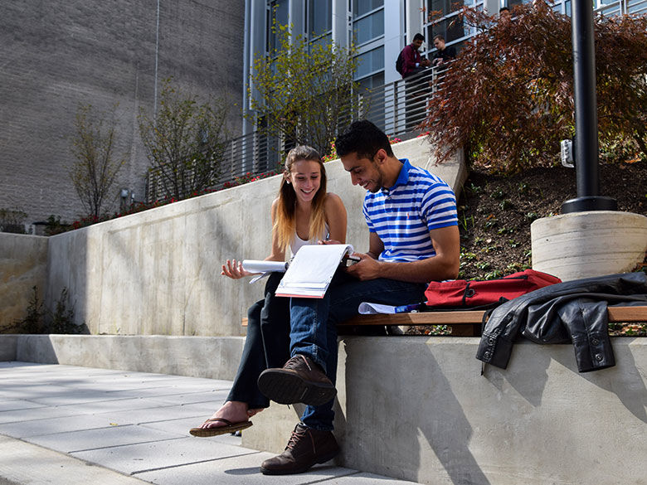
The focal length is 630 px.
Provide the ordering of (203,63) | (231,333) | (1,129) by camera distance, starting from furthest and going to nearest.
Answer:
(203,63) > (1,129) > (231,333)

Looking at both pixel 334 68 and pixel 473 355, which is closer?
pixel 473 355

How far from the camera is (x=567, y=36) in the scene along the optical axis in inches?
232

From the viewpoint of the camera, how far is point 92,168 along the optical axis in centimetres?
1581

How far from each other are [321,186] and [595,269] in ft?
7.15

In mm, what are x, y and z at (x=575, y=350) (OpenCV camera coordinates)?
(812, 348, 2018)

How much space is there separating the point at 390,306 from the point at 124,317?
821 centimetres

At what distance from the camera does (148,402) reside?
199 inches

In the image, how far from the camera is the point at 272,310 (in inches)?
110

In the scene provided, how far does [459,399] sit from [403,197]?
1.03 m

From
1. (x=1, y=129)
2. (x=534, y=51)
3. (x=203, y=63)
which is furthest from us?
(x=203, y=63)

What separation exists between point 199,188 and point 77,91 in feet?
31.6

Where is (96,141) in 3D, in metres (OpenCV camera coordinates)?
(-6.69, -2.98, 18.44)

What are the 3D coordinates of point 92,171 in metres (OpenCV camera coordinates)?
(-5.83, -1.80, 15.77)

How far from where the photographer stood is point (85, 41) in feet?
68.4

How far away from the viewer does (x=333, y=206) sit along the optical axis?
11.8 ft

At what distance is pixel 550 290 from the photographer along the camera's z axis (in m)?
2.20

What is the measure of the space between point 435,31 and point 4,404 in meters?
13.8

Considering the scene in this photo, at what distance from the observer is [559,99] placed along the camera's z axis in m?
5.72

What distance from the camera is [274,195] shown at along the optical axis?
8031 millimetres

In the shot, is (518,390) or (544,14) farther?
(544,14)

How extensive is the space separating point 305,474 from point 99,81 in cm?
2100

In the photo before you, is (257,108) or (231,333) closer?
(231,333)
